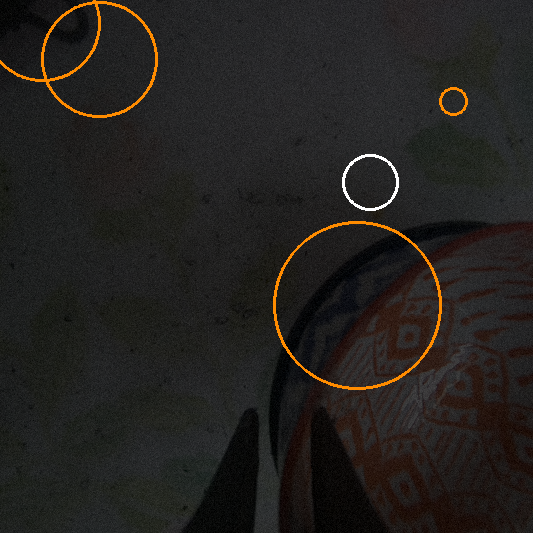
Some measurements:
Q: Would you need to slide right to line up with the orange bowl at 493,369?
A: Yes.
